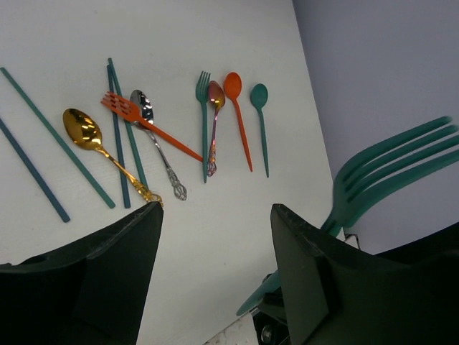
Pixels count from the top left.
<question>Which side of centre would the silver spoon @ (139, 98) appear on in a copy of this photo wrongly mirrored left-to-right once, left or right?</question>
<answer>right</answer>
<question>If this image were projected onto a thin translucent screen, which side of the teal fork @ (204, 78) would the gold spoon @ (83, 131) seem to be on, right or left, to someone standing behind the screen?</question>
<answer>right</answer>
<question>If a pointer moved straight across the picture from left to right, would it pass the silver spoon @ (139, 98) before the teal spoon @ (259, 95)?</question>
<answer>yes</answer>
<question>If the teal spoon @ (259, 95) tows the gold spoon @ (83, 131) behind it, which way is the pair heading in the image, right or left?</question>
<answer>right</answer>
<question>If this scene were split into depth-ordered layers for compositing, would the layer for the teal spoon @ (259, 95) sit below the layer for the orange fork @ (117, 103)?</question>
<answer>yes</answer>
